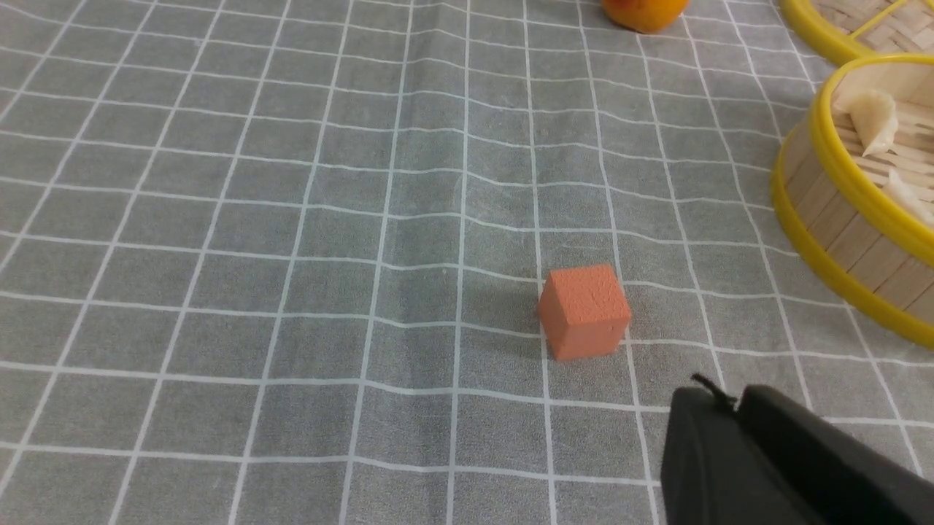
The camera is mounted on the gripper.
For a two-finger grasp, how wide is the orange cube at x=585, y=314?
Just about 50mm.

